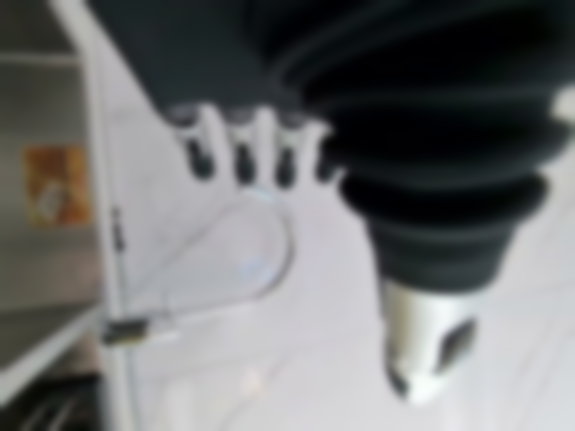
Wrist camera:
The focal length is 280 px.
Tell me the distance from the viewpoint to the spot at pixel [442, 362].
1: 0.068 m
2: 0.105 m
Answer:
1
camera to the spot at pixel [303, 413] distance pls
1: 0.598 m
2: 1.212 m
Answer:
1
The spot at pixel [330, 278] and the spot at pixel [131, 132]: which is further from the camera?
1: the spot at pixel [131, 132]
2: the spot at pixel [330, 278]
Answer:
2
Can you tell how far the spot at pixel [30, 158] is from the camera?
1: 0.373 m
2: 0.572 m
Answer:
1
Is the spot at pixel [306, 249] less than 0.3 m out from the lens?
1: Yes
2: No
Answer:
2
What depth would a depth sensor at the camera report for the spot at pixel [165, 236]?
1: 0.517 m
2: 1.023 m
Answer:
1
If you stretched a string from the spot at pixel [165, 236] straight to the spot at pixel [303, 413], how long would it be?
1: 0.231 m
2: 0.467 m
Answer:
2
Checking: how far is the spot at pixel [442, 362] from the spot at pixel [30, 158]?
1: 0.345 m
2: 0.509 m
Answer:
2
